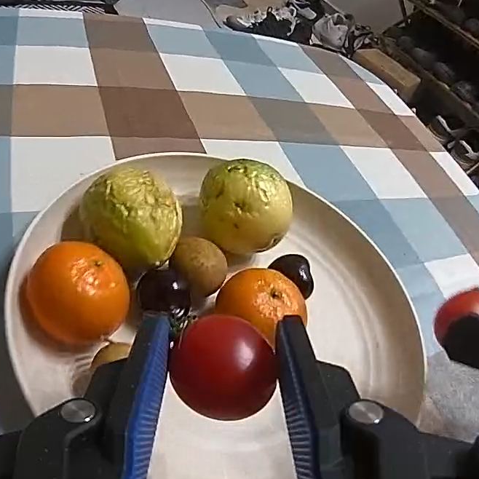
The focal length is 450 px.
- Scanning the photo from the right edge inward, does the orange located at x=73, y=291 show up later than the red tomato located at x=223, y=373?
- Yes.
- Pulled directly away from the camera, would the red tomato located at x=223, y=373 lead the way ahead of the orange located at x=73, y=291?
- No.
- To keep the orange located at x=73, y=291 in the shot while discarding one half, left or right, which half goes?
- Right.
